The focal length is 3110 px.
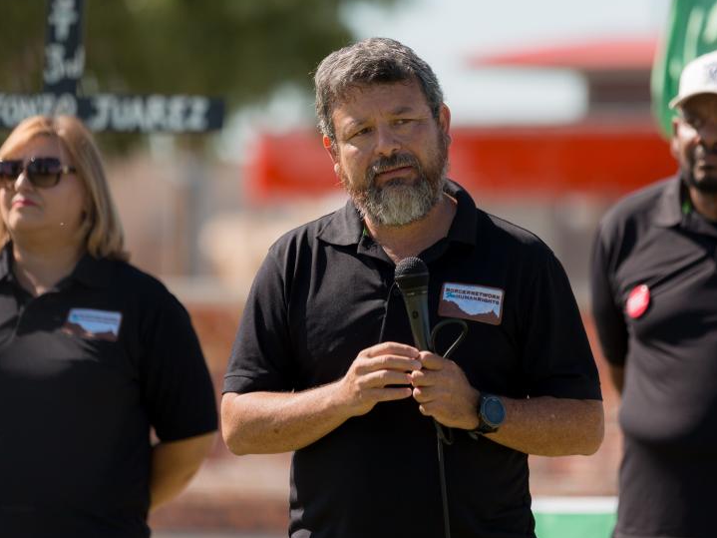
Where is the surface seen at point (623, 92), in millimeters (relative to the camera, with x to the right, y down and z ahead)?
(4670, -3108, 54754)

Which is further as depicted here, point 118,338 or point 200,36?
point 200,36

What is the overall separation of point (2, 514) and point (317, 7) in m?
26.1

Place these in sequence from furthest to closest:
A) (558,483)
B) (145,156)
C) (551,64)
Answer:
(551,64)
(145,156)
(558,483)

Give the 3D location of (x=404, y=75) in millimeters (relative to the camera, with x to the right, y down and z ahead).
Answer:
(108, -454, 7303)

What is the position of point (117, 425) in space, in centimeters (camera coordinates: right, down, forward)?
(-72, 46, 924)

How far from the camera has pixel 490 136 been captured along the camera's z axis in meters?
35.7

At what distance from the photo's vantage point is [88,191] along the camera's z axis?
9838 millimetres

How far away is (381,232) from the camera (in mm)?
7507

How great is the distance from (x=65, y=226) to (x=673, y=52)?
345cm

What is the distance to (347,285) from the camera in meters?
7.41

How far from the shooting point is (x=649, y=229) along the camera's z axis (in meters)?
10.5

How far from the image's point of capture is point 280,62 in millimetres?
34757

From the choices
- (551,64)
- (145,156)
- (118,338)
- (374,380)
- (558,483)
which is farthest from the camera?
(551,64)

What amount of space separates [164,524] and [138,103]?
12.0 m

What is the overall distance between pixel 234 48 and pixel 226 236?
2308cm

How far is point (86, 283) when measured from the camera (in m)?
9.53

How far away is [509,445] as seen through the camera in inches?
280

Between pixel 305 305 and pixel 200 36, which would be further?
pixel 200 36

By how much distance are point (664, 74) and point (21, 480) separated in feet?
13.8

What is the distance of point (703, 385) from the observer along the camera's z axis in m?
9.75

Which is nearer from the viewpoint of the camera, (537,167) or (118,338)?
(118,338)

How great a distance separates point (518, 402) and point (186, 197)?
5490cm
